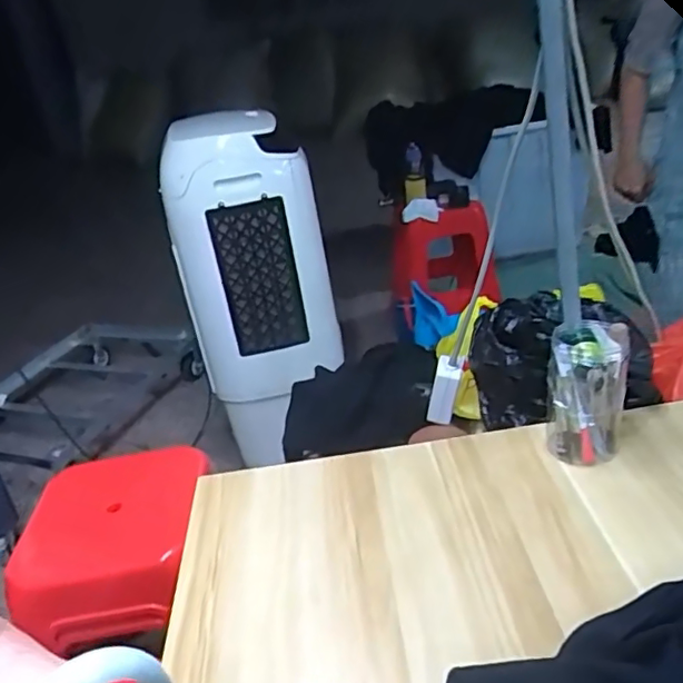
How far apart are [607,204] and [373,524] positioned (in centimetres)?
234.8

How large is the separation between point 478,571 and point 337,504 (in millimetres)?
182

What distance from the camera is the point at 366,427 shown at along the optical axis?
3.879 feet

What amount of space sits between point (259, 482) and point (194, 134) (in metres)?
0.912

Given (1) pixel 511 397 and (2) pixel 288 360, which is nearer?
(1) pixel 511 397

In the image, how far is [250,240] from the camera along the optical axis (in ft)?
4.792

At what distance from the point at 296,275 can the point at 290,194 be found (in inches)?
7.48

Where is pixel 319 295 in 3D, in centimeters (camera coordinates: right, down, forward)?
(-5.4, -11.5, 159.6)

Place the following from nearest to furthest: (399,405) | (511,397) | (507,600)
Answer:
(507,600), (511,397), (399,405)

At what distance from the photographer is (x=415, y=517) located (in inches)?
28.18

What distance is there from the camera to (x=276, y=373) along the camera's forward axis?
161.0 centimetres

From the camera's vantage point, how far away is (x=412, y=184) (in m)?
2.280

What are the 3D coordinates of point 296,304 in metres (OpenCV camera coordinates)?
(-0.109, -0.090, 1.561)

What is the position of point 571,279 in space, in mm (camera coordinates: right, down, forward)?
(255, -69, 714)

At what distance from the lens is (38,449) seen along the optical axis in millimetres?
1809

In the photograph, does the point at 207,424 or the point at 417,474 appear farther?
the point at 207,424

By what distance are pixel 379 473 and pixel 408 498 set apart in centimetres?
5.9

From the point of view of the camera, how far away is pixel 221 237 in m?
1.456

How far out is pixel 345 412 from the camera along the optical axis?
47.45 inches

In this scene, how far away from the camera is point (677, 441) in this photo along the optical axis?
0.747 m

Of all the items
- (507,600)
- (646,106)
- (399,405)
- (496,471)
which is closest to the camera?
(507,600)

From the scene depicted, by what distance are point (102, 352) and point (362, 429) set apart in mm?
1711

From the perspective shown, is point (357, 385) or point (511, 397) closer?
point (511, 397)
